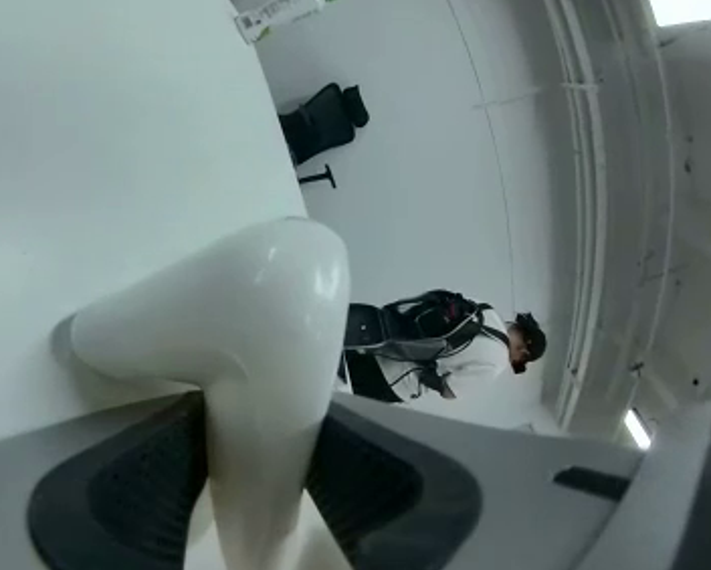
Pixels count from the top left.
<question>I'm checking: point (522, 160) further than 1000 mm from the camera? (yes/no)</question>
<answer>Yes</answer>
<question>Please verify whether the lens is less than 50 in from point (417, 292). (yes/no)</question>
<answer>No</answer>
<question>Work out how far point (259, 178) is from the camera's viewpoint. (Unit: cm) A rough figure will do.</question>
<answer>I'd estimate 34 cm.</answer>
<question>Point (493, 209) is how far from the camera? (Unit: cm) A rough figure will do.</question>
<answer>281 cm or so.</answer>
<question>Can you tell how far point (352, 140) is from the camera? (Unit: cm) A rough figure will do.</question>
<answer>Estimated at 232 cm.</answer>
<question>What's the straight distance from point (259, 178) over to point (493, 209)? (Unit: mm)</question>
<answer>I get 2887 mm.</answer>
